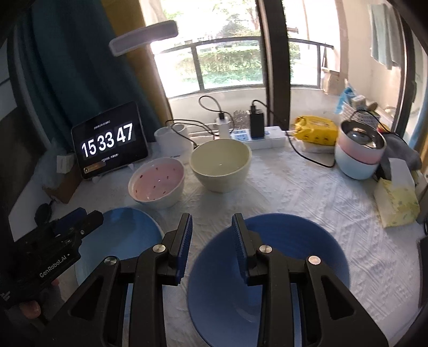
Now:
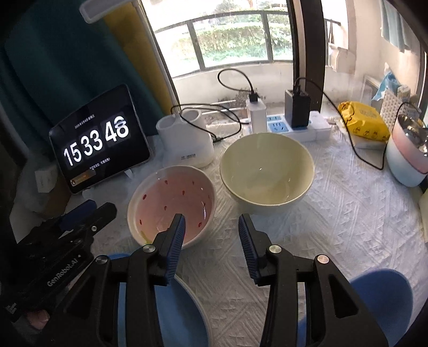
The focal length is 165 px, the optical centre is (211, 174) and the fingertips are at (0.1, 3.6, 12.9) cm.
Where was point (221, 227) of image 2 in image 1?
[189, 199]
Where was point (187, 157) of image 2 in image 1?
[173, 157]
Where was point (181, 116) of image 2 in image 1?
[172, 128]
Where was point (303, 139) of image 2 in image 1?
[261, 146]
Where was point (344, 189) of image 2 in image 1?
[288, 180]
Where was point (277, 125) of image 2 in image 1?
[241, 136]
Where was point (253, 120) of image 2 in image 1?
[220, 132]
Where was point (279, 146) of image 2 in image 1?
[233, 148]
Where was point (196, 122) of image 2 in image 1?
[182, 133]
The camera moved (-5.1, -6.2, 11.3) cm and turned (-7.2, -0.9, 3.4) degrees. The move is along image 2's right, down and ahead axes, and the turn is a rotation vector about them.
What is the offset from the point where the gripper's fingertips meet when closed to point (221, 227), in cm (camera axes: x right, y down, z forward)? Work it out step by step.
Match in image 1: (189, 199)
Lens distortion: small
Corrected for the turn = (189, 199) rotated by (7.2, 0.9, -3.4) degrees = (193, 179)
Parallax in y = 179 - 227 = -48 px
Pixels from centre = 179 - 174 = 5 px
Depth = (focal length * move down - pixels from centre * move ahead) / parallax = (165 * (-6.2) - 5 * 11.3) / (-48) = (-1023 - 56.5) / (-48) = -1079.5 / (-48) = 22.5 cm
Right of the camera ≈ 1.4 cm
Down from the camera ≈ 7.5 cm
Offset = (right, down, depth) - fingertips = (1.4, 7.5, 22.5) - (0.1, 3.6, 12.9) = (1.3, 3.9, 9.6) cm
Is that point where the fingertips would close? no
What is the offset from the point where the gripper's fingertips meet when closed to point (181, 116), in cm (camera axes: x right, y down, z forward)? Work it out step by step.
Match in image 1: (172, 128)
Lens distortion: too large to triangulate
Depth by eye ≈ 28.6 cm
Right of the camera ≈ -5.5 cm
Down from the camera ≈ -10.7 cm
Offset = (right, down, depth) - fingertips = (-5.5, -10.7, 28.6) - (0.1, 3.6, 12.9) = (-5.6, -14.3, 15.7) cm
Is that point where the fingertips would close? no
